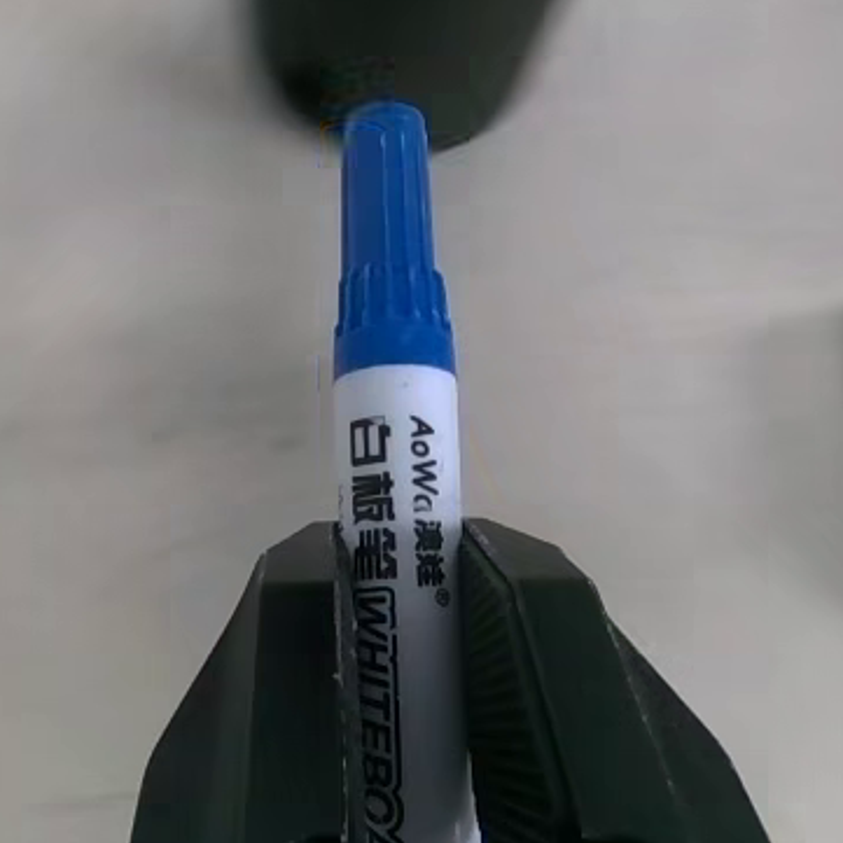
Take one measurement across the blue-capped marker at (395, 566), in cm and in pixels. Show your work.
Physical size ≈ 1.0 cm
Endpoints: (353, 569), (456, 563)
Size in the image = √((456 − 353)² + (569 − 563)²) = 103 px
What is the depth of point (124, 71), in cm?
19.8
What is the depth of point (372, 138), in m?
0.111
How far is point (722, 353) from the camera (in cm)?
18.1
